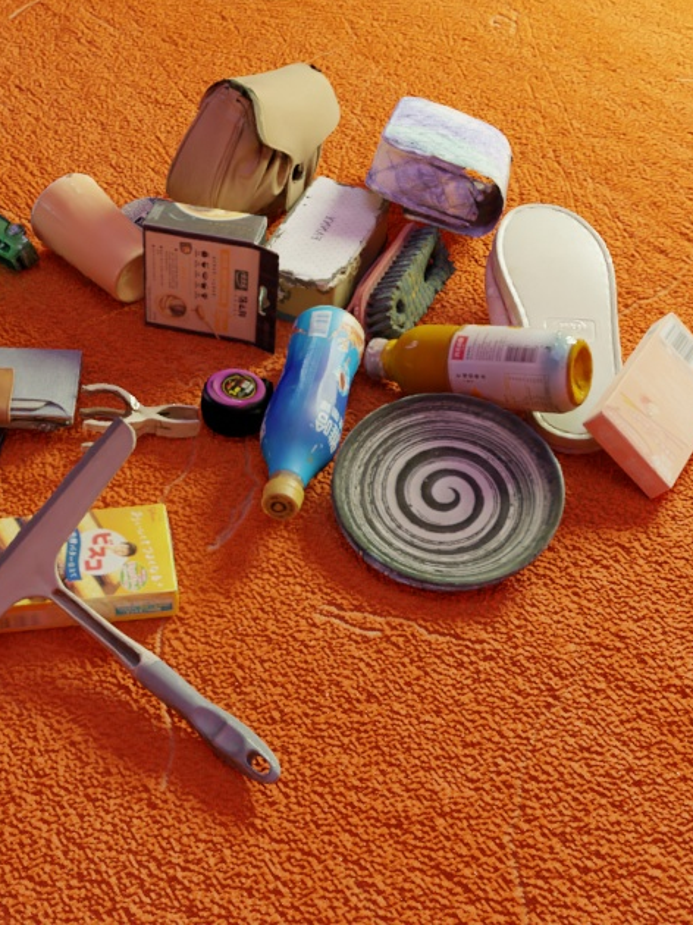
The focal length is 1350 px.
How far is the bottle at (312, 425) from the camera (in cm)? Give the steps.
Edges: (340, 307), (273, 516)
True size ≈ 17.8 cm
Size in the image = √((340 - 273)² + (516 - 307)²) = 219 px
Depth = focal length · true size / size in the image = 1350 · 17.8 / 219 = 109.7 cm
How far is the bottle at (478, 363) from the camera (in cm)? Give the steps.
Edges: (363, 359), (592, 373)
True size ≈ 19.0 cm
Size in the image = √((592 - 363)² + (373 - 359)²) = 229 px
Depth = focal length · true size / size in the image = 1350 · 19.0 / 229 = 112.0 cm
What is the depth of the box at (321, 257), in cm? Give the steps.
Edges: (362, 187), (282, 318)
True size ≈ 14.5 cm
Size in the image = √((362 - 282)² + (318 - 187)²) = 153 px
Depth = focal length · true size / size in the image = 1350 · 14.5 / 153 = 127.9 cm
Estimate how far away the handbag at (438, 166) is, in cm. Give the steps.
Edges: (377, 143), (506, 189)
True size ≈ 13.4 cm
Size in the image = √((506 - 377)² + (189 - 143)²) = 137 px
Depth = focal length · true size / size in the image = 1350 · 13.4 / 137 = 132.0 cm
